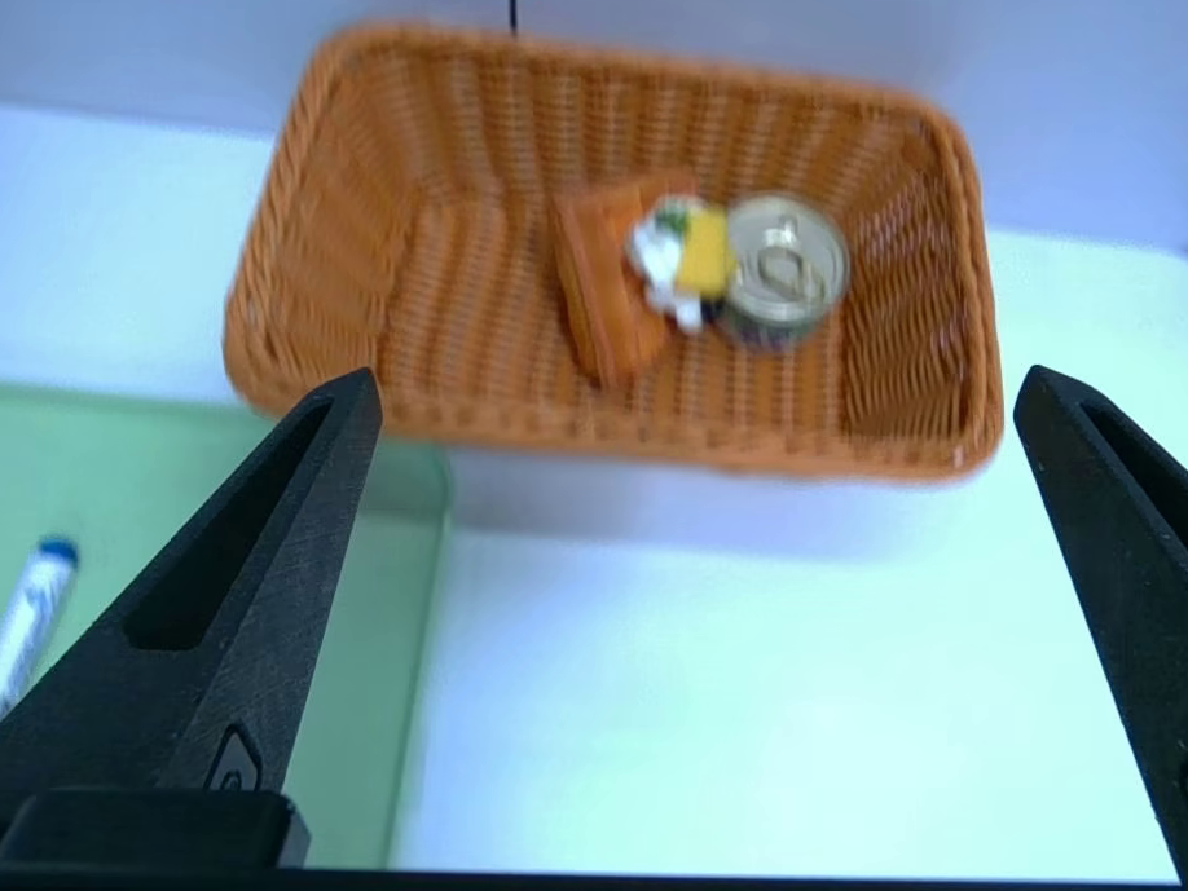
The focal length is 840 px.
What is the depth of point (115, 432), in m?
0.37
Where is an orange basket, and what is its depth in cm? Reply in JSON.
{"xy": [331, 296], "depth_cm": 36.2}
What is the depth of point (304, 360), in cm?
33.1
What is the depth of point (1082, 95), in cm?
39.3
